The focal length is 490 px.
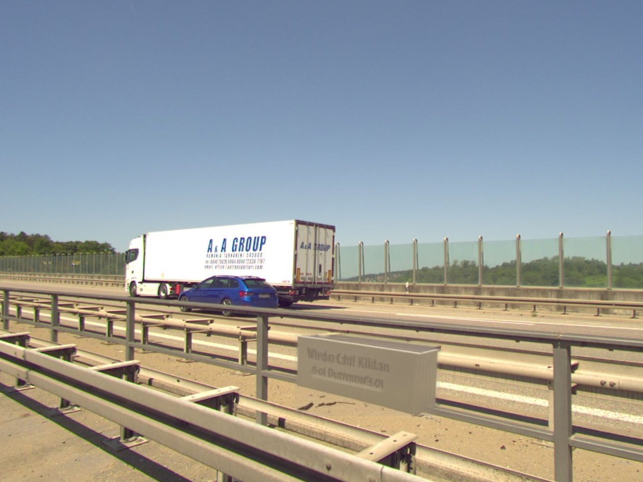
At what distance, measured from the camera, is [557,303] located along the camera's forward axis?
20585 millimetres

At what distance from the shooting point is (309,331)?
13.2m

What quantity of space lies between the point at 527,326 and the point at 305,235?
982 centimetres

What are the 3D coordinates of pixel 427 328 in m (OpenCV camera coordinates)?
(3.19, 2.57, 14.49)

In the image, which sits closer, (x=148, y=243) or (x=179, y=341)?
(x=179, y=341)

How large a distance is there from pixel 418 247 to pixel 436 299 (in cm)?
360

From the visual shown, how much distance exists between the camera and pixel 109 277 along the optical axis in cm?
5484

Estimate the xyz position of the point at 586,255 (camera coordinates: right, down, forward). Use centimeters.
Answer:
(1181, 61, 2119)

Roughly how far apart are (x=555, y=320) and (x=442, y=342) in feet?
32.8

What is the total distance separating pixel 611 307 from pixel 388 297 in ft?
36.3

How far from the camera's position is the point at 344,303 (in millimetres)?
15289

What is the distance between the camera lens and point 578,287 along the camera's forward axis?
21.2m

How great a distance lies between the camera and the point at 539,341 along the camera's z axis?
1139 cm

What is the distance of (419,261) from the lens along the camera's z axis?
2717 cm

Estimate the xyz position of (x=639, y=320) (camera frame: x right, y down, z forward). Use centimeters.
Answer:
(1209, 294, 1791)

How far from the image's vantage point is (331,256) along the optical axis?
20.3 metres

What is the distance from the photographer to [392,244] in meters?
28.9

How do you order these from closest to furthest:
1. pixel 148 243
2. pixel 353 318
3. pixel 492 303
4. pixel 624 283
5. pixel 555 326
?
pixel 555 326, pixel 353 318, pixel 624 283, pixel 492 303, pixel 148 243

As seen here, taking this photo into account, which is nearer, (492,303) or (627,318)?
(627,318)

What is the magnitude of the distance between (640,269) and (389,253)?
1289 cm

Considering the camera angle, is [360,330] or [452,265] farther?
[452,265]

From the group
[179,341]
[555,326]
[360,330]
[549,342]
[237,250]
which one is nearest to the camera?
[179,341]

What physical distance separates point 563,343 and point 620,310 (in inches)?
441
